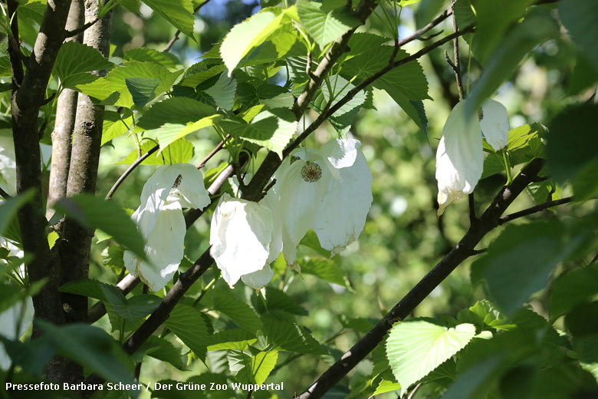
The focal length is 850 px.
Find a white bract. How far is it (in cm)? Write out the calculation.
Location: (165, 222)
Edges: (146, 283), (183, 163)
Size in the image = sqrt((183 - 146)**2 + (283 - 163)**2) = 126 px
Actual size ~ 15.0 cm
Depth = focal length * actual size / size in the image = 850 * 15.0 / 126 = 101.2 cm
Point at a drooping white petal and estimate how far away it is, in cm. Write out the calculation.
Location: (458, 157)
Edges: (441, 214), (464, 103)
Size in the image = sqrt((464 - 441)**2 + (214 - 103)**2) = 113 px
Actual size ~ 12.5 cm
Depth = focal length * actual size / size in the image = 850 * 12.5 / 113 = 94.0 cm
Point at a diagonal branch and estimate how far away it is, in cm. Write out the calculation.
Location: (425, 283)
Edges: (312, 398), (542, 161)
Size in the image = sqrt((542 - 312)**2 + (398 - 161)**2) = 330 px
Actual size ~ 43.3 cm
Depth = focal length * actual size / size in the image = 850 * 43.3 / 330 = 111.5 cm
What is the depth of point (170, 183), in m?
1.01
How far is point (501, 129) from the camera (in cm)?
102.6
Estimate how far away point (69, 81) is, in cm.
111.6
